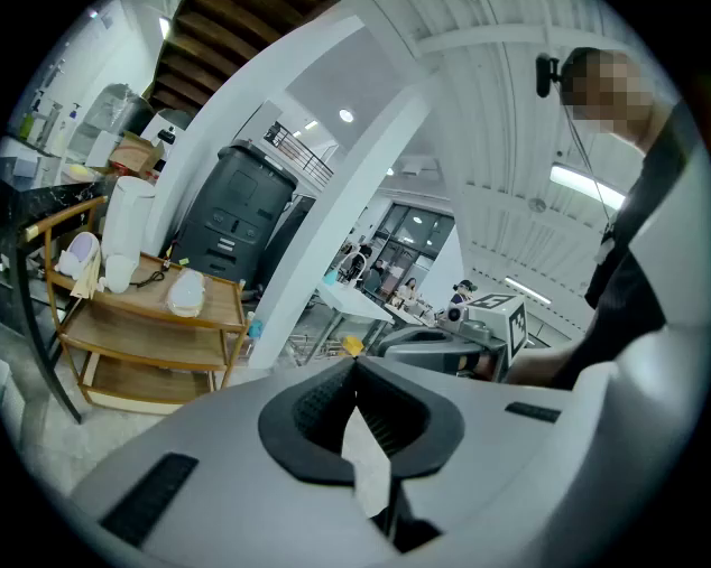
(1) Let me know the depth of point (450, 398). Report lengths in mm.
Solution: 51 mm.
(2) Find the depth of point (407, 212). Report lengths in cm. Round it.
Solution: 625 cm.
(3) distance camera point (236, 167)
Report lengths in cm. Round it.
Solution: 74 cm.
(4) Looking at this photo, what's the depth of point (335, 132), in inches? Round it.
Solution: 171 in.
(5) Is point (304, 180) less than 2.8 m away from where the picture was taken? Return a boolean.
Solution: False
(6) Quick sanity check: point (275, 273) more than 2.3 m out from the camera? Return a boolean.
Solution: False
